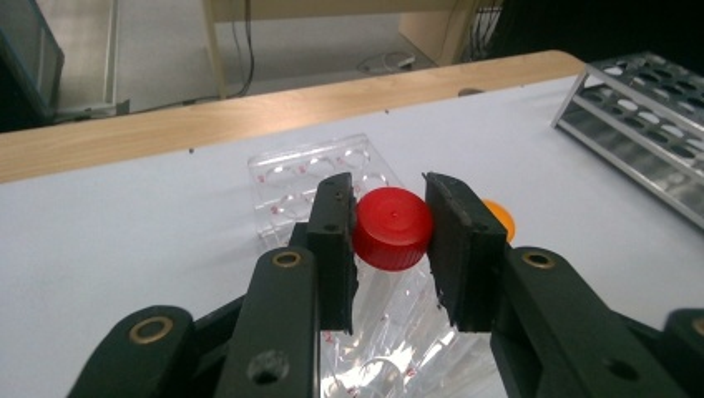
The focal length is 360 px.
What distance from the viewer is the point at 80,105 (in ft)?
4.719

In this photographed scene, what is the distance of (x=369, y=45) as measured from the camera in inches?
81.12

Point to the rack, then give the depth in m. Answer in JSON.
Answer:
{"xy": [643, 126], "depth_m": 0.332}

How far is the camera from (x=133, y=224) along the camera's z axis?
0.259 meters

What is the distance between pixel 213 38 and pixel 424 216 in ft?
5.092

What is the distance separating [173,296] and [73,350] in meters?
0.055

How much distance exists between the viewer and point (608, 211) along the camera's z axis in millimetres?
314

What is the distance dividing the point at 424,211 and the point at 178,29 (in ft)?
7.650

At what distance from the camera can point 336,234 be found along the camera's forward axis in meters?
0.077

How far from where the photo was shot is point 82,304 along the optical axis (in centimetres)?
21.7

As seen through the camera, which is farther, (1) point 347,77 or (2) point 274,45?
(2) point 274,45

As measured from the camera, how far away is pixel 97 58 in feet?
5.569

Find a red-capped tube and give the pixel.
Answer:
[392, 226]

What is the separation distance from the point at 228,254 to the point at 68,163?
0.197 m

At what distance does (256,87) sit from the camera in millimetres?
1649

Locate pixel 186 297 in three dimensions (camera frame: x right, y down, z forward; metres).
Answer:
(-0.104, 0.062, 0.225)

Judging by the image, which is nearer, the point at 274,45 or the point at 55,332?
the point at 55,332

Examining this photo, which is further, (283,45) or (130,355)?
(283,45)

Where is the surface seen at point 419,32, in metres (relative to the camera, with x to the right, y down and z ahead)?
(0.381, -0.944, 2.028)
